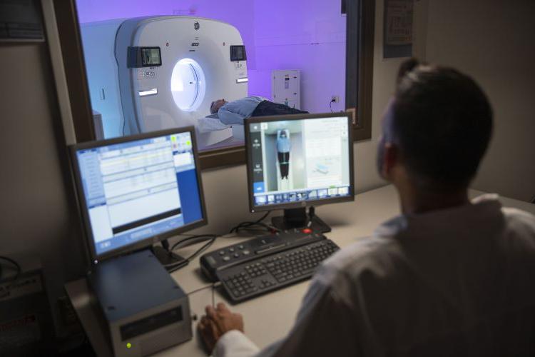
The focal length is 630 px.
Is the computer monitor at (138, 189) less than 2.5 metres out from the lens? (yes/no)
yes
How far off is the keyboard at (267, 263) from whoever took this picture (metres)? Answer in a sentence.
The distance from the camera to the keyboard at (267, 263) is 1.97 metres.
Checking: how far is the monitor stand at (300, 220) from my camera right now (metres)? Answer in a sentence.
From the viewpoint of this photo, the monitor stand at (300, 220) is 2.30 metres away.
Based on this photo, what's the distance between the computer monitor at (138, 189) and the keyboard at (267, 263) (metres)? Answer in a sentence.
distance from the computer monitor at (138, 189) to the keyboard at (267, 263) is roughly 0.46 metres
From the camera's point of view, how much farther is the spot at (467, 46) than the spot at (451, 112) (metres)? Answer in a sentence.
From the viewpoint, the spot at (467, 46) is farther than the spot at (451, 112) by approximately 1.63 metres.
